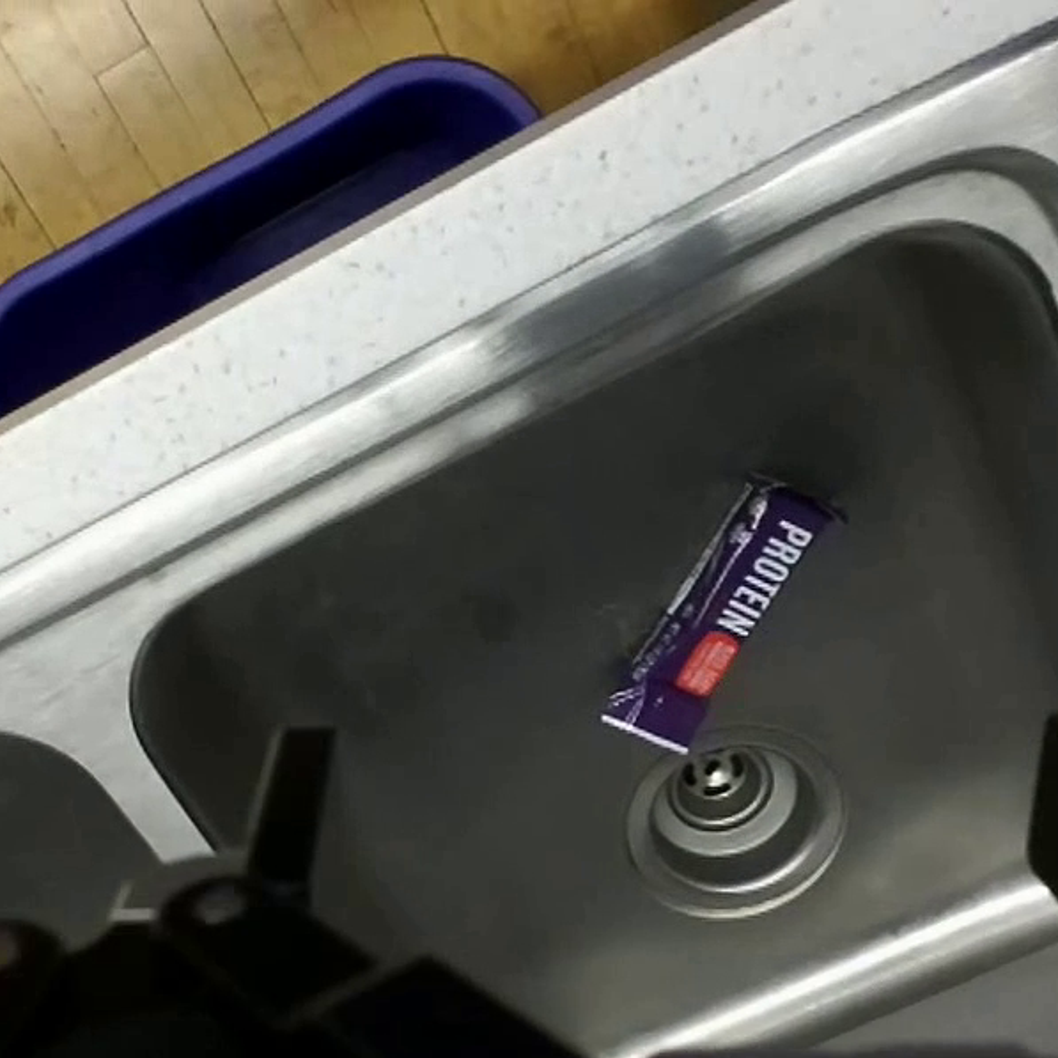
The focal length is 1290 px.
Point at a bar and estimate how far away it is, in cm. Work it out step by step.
Location: (731, 612)
Opposite edges: (638, 736), (797, 492)
Size in pixels = sqrt((797 - 638)^2 + (736 - 492)^2) = 291 px
True size ≈ 13.5 cm
Depth = focal length * true size / size in pixels = 1290 * 13.5 / 291 = 59.8 cm
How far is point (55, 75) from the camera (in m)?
1.139
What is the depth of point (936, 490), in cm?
59.1
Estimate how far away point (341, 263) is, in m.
0.409
